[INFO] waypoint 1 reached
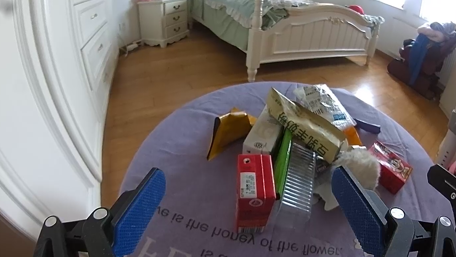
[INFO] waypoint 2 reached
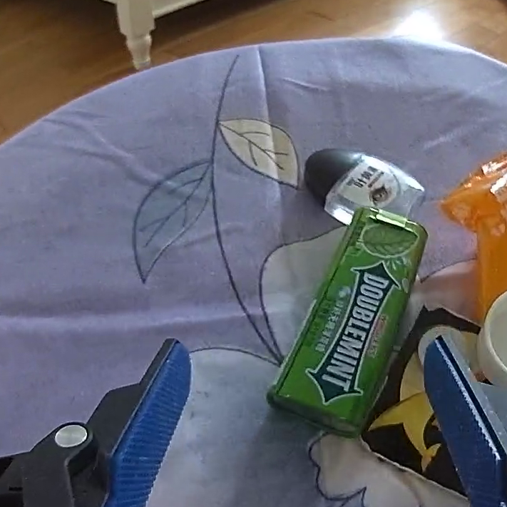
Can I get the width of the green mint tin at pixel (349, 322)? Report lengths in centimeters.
3.1
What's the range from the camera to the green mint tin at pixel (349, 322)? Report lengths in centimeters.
14.1
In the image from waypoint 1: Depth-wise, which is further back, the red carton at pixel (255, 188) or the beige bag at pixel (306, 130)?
beige bag
